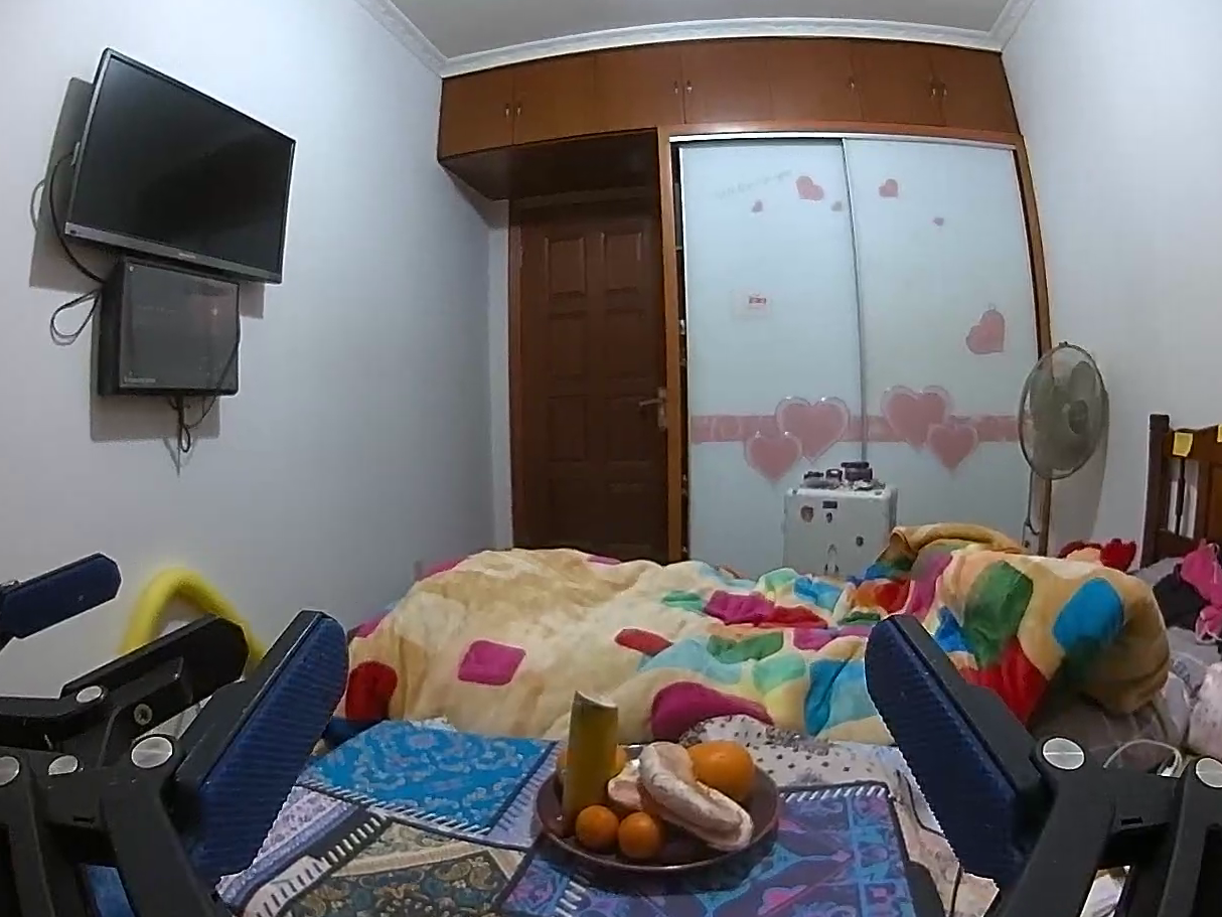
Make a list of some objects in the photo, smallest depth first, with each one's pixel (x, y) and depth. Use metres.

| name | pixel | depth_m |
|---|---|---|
| brown plate | [680, 852] | 0.365 |
| orange fruit | [640, 835] | 0.372 |
| orange fruit | [596, 825] | 0.390 |
| peeled pomelo segment | [665, 775] | 0.393 |
| peeled pomelo segment | [624, 790] | 0.411 |
| yellow-green cylindrical object | [593, 732] | 0.430 |
| orange fruit | [728, 768] | 0.435 |
| blue patterned cloth | [440, 778] | 0.509 |
| colorful blanket | [491, 642] | 0.922 |
| black wall-mounted television | [164, 168] | 1.060 |
| electric fan | [1063, 415] | 1.548 |

